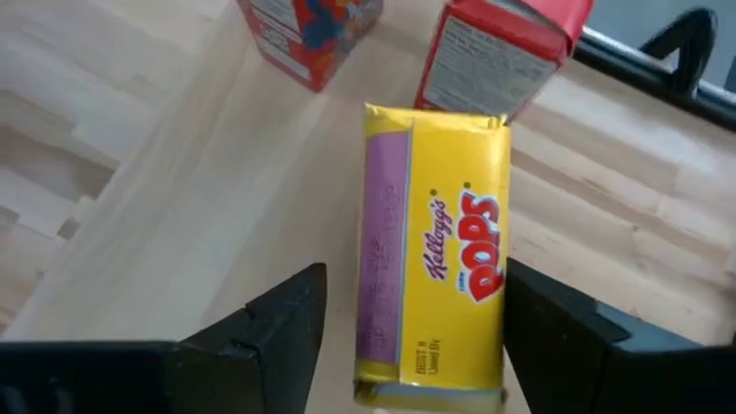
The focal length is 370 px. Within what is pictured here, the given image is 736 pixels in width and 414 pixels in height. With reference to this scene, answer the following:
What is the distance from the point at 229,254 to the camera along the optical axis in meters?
0.210

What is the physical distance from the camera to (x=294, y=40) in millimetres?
183

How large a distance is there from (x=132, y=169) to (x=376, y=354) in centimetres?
20.4

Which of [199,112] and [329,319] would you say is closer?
[329,319]

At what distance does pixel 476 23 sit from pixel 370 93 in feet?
0.414

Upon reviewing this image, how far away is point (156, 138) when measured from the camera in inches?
8.76

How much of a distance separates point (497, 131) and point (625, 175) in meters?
0.369

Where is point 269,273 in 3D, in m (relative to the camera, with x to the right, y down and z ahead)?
(-0.060, 0.037, 0.209)

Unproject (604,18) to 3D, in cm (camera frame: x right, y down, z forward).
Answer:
(26.2, -21.7, 42.9)

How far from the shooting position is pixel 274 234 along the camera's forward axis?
0.213 meters

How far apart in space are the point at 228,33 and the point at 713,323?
0.487 metres

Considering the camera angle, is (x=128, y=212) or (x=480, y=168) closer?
(x=480, y=168)

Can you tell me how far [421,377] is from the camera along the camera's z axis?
0.272ft

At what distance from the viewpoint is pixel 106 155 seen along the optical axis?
0.368 meters

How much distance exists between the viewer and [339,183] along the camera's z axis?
0.721ft

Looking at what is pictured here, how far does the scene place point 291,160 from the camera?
0.222 m
